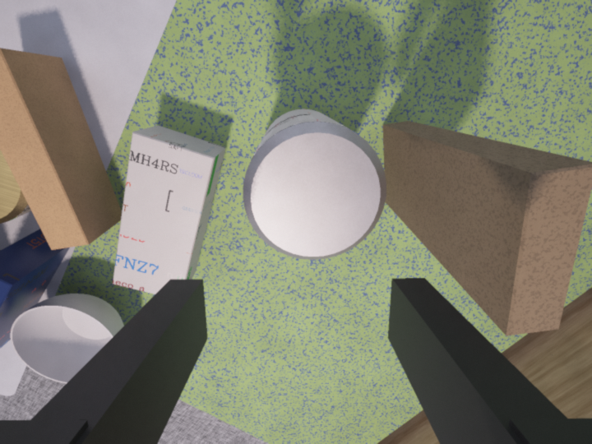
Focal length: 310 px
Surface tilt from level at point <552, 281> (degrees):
0
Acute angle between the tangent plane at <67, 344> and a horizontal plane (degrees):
53
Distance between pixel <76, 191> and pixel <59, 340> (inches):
6.8
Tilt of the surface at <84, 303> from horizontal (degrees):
80
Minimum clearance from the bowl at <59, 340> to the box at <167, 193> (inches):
1.5
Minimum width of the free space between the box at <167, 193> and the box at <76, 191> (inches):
0.6
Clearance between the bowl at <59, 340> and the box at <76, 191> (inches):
2.2
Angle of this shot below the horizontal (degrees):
67
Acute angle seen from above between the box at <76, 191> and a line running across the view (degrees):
82
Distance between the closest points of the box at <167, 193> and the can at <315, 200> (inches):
1.1
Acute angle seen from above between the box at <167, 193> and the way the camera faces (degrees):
22
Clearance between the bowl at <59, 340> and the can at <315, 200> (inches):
7.1
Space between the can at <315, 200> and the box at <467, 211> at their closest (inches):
1.3
